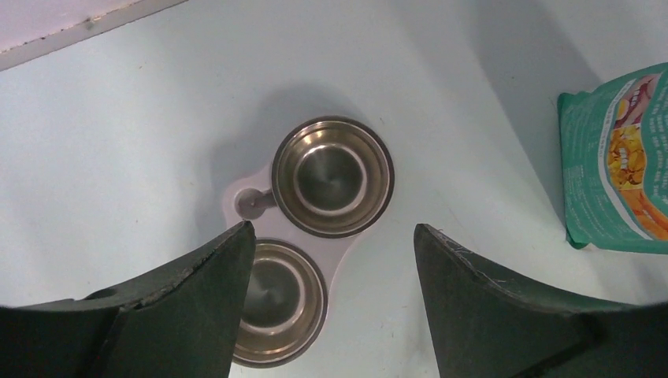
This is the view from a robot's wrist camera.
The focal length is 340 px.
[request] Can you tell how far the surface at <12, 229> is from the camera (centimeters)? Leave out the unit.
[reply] 38
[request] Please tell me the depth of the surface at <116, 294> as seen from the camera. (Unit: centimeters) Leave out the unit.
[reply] 7
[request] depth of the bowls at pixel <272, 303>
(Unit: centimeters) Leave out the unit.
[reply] 39
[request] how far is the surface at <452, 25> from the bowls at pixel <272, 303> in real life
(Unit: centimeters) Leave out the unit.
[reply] 42
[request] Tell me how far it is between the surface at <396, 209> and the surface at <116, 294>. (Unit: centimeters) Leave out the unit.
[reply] 37
